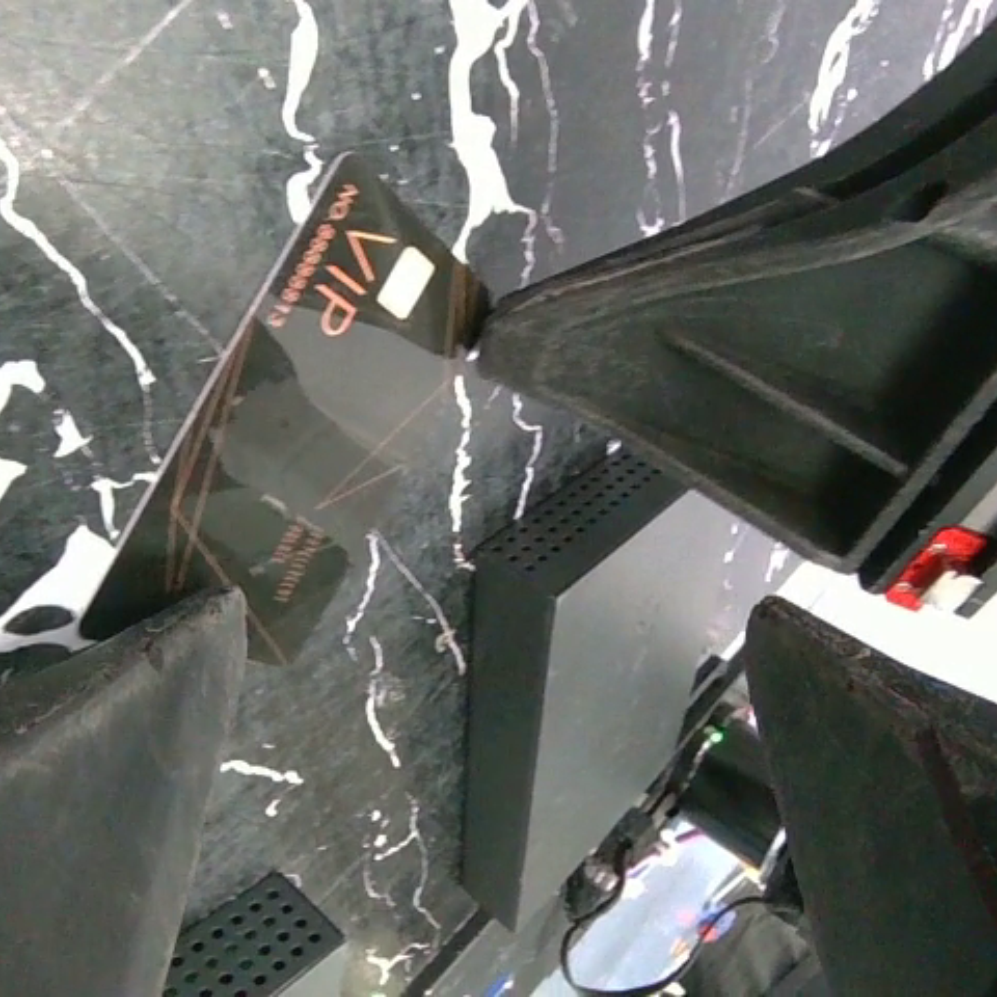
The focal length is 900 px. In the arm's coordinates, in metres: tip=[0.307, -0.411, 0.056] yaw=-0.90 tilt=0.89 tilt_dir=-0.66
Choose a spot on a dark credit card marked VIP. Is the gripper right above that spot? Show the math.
Dark credit card marked VIP: at (298, 445)
Where the gripper would land: (326, 511)
Gap right in the image ≈ -0.004 m
Gap up in the image ≈ 0.017 m
Image right, in the arm's axes = (cos(yaw), sin(yaw)) = (cos(-0.90), sin(-0.90)) = (0.622, -0.783)
Image up, in the arm's axes = (-sin(yaw), cos(yaw)) = (0.783, 0.622)
Move = gap right * image right + gap up * image up = -0.004 * (0.622, -0.783) + 0.017 * (0.783, 0.622) = (0.011, 0.014) m
Goal = tip + move = (0.307, -0.411) + (0.011, 0.014) = (0.318, -0.397) m
Distance to move = sqrt(0.011^2 + 0.014^2) = 0.018 m
Lined up (within 0.02 m)? 0.018 < 0.02, so yes
